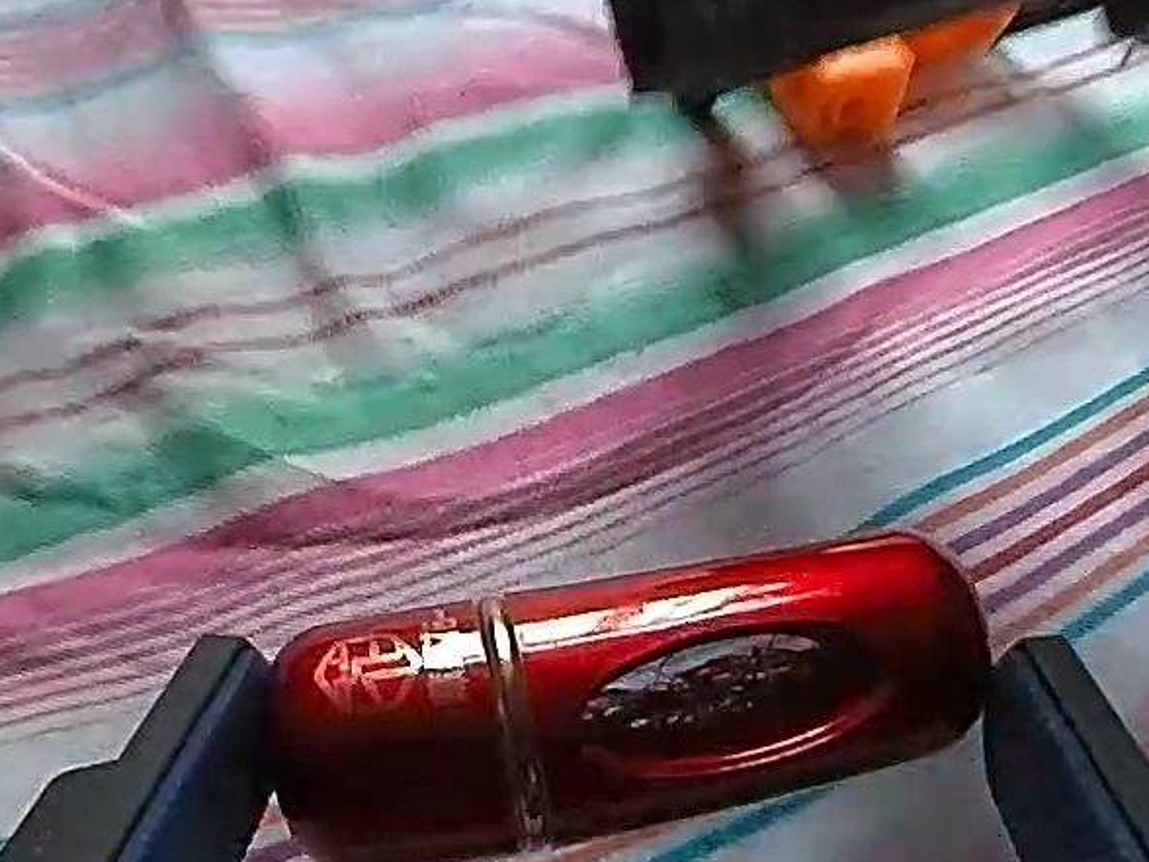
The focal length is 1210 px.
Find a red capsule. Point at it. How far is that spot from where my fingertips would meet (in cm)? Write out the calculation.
Where the fingertips would meet: pixel (626, 639), depth: about 13.1 cm
Red capsule: pixel (632, 726), depth: about 10.2 cm
Ahead = object depth - fingertip depth = 10.2 - 13.1 = -2.9 cm
Right of the fingertips: about 0.1 cm
Down from the fingertips: about 0.1 cm
Straight-line distance = sqrt(ahead^2 + right^2 + down^2) = sqrt((-2.9)^2 + 0.1^2 + 0.1^2) = 2.9 cm
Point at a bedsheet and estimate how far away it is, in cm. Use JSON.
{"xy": [110, 135], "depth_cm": 21.6}
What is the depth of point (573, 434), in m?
0.184
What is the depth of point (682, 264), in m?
0.210
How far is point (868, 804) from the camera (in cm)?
14.8
